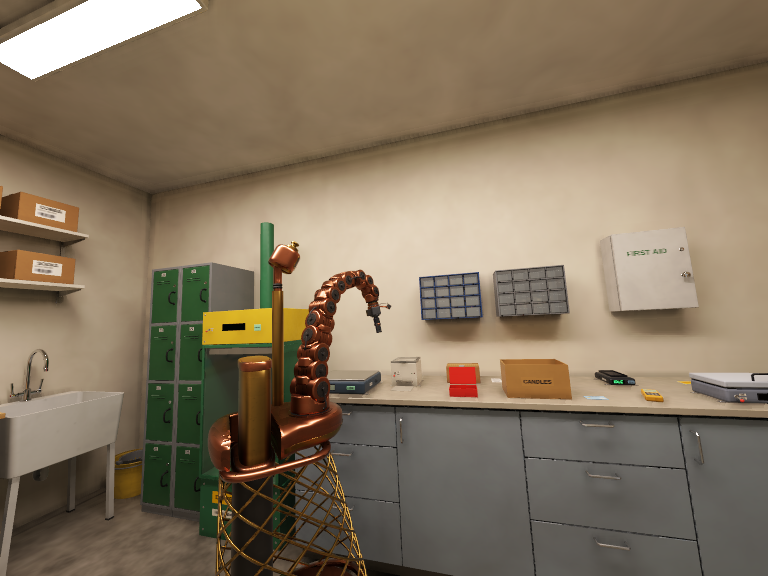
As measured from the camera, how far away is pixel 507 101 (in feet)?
6.34

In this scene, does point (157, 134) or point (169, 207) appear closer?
point (157, 134)

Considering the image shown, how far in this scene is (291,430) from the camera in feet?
3.33

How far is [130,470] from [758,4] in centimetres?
486.1

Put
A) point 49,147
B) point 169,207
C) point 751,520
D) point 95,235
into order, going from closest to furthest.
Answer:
point 751,520, point 49,147, point 95,235, point 169,207

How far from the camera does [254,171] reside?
2.66 meters

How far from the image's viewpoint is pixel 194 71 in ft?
5.26

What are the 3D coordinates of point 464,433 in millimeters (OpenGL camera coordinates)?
(392, -708, -1382)

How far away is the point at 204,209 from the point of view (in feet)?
9.15

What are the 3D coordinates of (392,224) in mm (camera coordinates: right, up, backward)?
(67, 502, -2247)

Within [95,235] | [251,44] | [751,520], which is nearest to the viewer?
[751,520]

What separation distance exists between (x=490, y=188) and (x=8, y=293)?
3.51 metres

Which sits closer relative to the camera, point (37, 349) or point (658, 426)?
point (658, 426)

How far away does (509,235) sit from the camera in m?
2.00

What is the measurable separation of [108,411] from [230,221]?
5.660ft

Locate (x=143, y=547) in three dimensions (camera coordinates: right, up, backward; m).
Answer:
(-1.468, -1.583, -1.733)

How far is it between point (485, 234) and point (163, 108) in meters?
2.32

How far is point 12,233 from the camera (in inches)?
80.51

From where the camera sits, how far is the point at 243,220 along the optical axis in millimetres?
2647

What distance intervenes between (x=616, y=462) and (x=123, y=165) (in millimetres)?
3933

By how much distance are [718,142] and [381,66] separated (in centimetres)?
209.2

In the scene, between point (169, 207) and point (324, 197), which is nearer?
point (324, 197)

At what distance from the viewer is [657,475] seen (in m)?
1.17
